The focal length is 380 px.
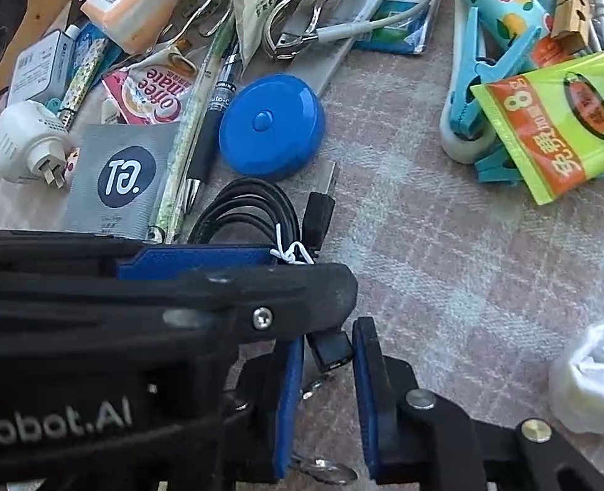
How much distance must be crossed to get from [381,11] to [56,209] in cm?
24.3

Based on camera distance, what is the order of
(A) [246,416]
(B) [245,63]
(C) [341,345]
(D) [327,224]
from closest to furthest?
(A) [246,416], (C) [341,345], (D) [327,224], (B) [245,63]

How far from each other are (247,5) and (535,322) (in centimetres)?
17.9

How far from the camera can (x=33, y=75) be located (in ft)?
0.845

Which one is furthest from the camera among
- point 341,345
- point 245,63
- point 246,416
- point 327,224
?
point 245,63

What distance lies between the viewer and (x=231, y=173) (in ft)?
0.587

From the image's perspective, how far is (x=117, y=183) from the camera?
0.625ft

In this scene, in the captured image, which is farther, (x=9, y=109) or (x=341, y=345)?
(x=9, y=109)

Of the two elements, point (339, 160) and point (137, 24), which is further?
point (137, 24)

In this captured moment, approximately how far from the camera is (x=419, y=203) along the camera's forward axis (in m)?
0.143

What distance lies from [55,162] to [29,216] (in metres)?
0.061

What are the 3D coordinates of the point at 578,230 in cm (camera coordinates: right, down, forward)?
(10.4, -0.4, 11.7)

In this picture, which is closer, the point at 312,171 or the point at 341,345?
the point at 341,345

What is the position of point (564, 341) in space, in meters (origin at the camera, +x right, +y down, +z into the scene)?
(0.093, 0.036, 0.111)

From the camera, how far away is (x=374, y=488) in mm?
121

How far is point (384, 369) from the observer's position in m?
0.091

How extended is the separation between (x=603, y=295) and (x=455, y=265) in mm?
61

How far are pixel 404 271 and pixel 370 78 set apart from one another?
0.304ft

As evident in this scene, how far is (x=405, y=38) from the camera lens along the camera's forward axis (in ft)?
0.523

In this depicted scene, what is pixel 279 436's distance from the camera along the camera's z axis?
0.072m

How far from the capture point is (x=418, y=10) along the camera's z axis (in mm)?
154

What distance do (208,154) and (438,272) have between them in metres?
0.120

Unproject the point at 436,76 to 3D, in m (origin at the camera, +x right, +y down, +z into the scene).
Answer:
(0.061, -0.077, 0.154)
